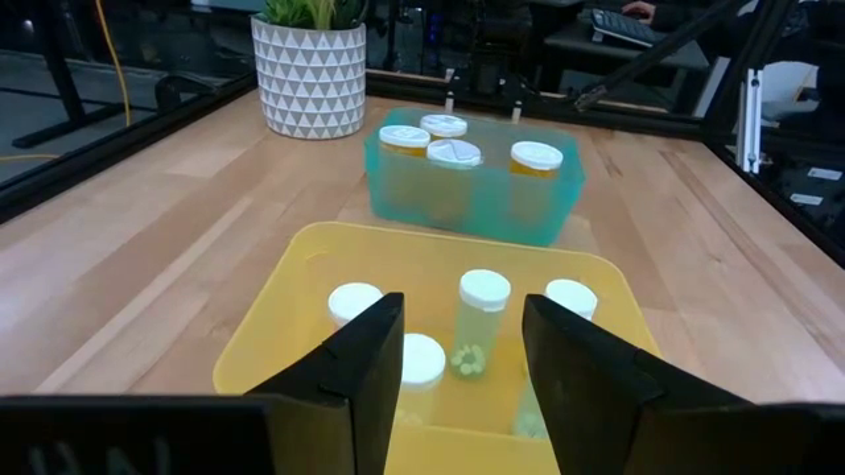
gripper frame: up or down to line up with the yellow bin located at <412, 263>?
down

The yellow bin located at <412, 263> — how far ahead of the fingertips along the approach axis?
~148mm

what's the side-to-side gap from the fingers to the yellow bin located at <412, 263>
19mm to the left

